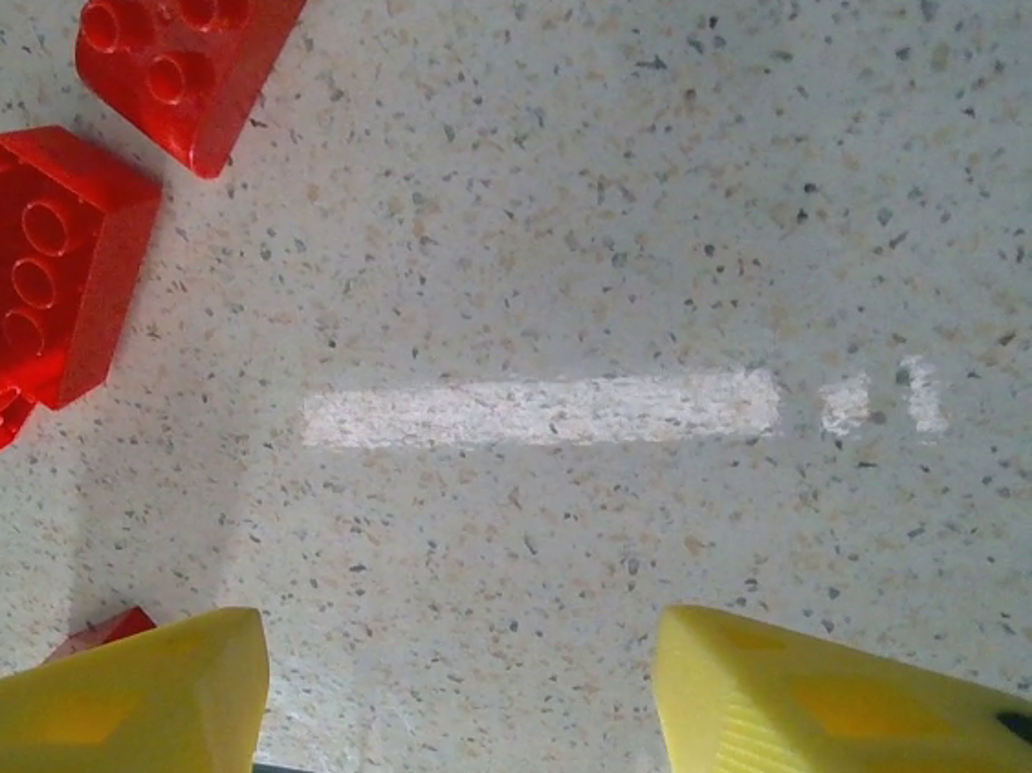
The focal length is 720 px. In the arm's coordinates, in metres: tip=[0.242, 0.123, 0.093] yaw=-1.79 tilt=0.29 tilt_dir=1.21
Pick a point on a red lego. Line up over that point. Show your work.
Red lego: pixel (191, 15)
Spot straight below the gripper: (561, 380)
Offset right in the picture ≈ -0.069 m
Offset up in the picture ≈ 0.078 m
Picture right, in the arm's axes = (cos(yaw), sin(yaw)) = (cos(-1.79), sin(-1.79)) = (-0.217, -0.976)
Picture up, in the arm's axes = (-sin(yaw), cos(yaw)) = (0.976, -0.217)
Move = offset right × picture right + offset up × picture up = -0.069 × (-0.217, -0.976) + 0.078 × (0.976, -0.217) = (0.091, 0.050) m
Target = tip + move = (0.242, 0.123) + (0.091, 0.050) = (0.333, 0.173) m
Length of the move = √(0.091² + 0.050²) = 0.104 m
Already lined up (within 0.02 m)? 0.104 ≥ 0.02, so no
